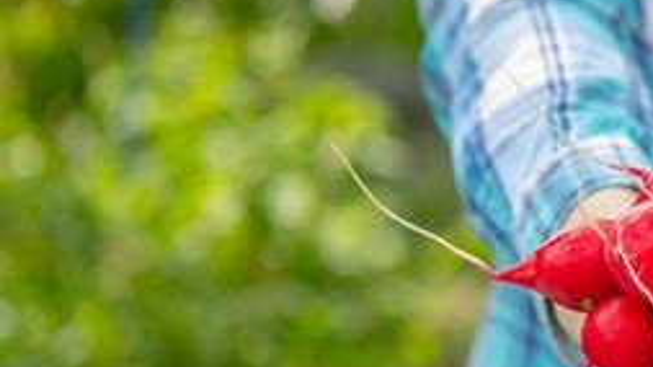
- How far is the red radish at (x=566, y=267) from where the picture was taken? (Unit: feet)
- Looking through the camera, the red radish at (x=566, y=267) is about 4.0 feet away.
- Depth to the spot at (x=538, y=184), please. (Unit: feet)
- The camera is separated from the spot at (x=538, y=184) by 4.4 feet.
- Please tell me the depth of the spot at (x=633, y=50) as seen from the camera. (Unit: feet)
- From the viewpoint of this photo, the spot at (x=633, y=50) is 4.7 feet away.
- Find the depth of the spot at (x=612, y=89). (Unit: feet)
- Relative to the camera, the spot at (x=612, y=89) sits at a depth of 4.5 feet.
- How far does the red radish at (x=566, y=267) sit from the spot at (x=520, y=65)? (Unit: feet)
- The distance from the spot at (x=520, y=65) to the red radish at (x=566, y=267) is 0.5 feet.
